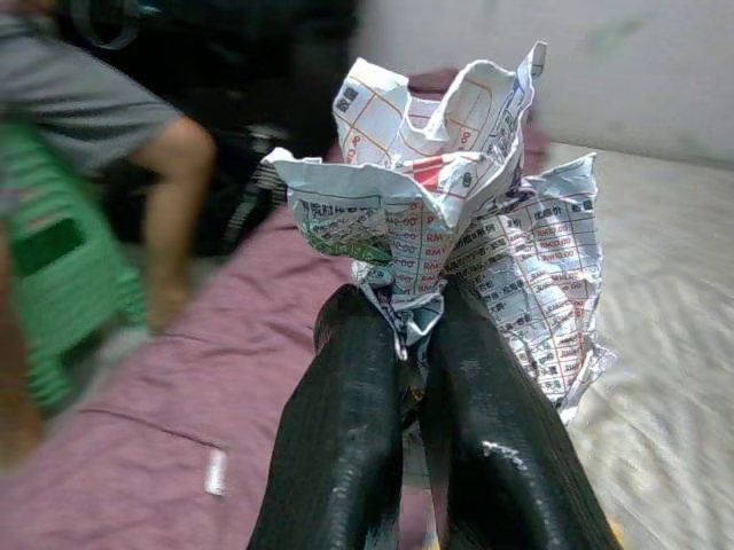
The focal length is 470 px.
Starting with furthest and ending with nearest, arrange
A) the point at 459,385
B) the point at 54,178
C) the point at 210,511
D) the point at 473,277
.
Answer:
the point at 54,178, the point at 210,511, the point at 473,277, the point at 459,385

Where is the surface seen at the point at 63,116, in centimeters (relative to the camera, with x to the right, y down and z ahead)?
(-57.7, -30.2, 88.6)

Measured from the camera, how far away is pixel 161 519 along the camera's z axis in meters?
0.36

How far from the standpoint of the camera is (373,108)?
3.56 inches

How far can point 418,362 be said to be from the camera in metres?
0.08

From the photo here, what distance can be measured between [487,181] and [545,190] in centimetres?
4.0

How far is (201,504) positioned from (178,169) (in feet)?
2.61

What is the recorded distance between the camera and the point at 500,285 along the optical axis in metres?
0.11

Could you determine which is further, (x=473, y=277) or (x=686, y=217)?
(x=686, y=217)

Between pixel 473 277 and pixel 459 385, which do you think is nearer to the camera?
pixel 459 385

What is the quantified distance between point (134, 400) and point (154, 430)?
0.05 m

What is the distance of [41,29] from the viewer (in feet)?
2.90

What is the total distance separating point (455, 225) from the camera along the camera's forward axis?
73 mm

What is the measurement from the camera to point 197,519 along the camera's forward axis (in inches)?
13.85

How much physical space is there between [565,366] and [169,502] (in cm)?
36.5

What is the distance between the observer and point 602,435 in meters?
0.51

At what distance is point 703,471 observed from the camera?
0.49 m

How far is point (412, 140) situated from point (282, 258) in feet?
2.05

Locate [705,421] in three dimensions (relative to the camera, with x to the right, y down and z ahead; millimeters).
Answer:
(394, 170, 541)

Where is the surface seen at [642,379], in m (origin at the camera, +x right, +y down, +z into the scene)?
(0.348, 0.133, 0.587)

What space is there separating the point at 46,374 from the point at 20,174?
16.01 inches

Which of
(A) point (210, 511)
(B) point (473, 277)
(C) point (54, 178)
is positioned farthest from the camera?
(C) point (54, 178)

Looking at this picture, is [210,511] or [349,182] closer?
[349,182]
